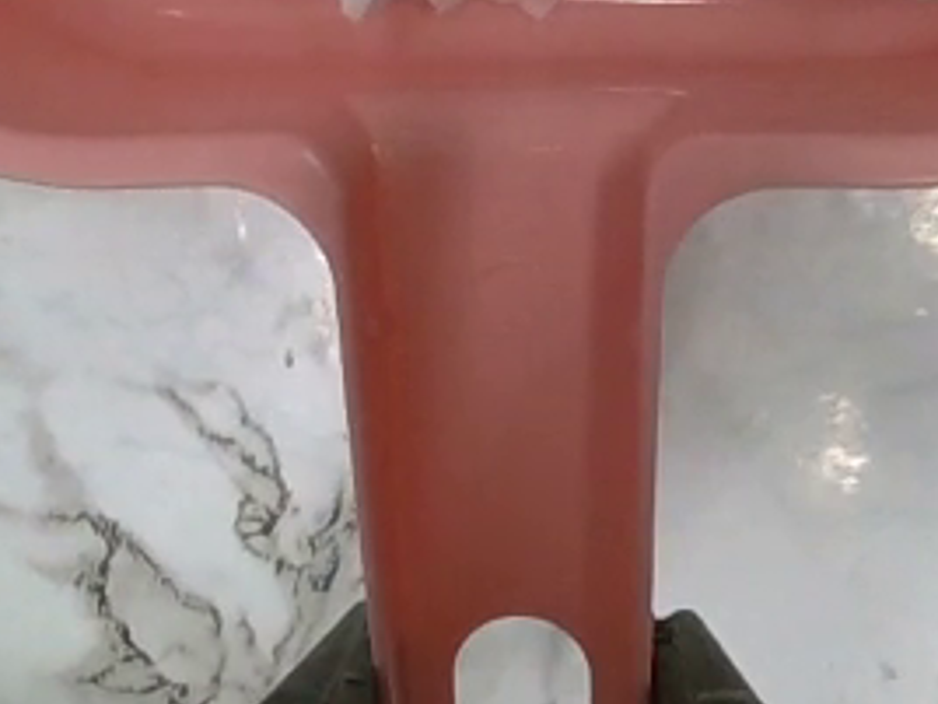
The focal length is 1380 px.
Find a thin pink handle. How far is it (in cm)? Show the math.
Location: (498, 274)
Edge pixels: (365, 547), (648, 540)
Apparent span = sqrt((648 - 365)^2 + (547 - 540)^2) = 283 px
Physical span: about 2.5 cm
Distance = focal length * physical span / apparent span = 1380 * 2.5 / 283 = 12.2 cm
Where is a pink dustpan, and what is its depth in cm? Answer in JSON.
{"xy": [498, 173], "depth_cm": 11.1}
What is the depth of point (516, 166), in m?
0.111
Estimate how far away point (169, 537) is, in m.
0.187
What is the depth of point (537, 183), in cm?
11.1
